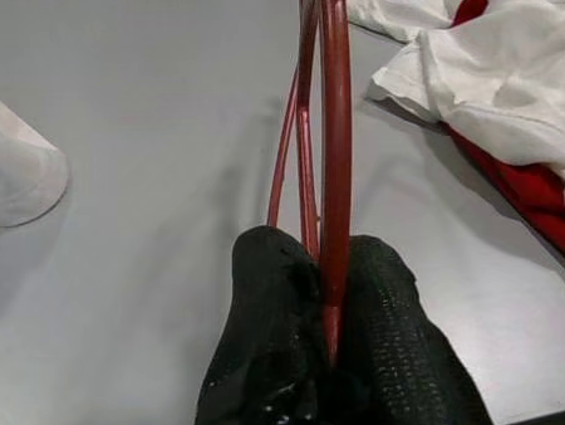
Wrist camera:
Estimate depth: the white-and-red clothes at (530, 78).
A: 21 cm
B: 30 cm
B
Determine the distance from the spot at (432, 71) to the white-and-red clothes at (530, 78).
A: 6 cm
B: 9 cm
A
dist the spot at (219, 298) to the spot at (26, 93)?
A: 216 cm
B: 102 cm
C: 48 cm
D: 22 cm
D
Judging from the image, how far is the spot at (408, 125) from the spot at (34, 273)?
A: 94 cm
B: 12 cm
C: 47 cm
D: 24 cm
D
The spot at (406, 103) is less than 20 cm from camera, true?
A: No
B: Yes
A
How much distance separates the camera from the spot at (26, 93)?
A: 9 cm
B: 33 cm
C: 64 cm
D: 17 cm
B
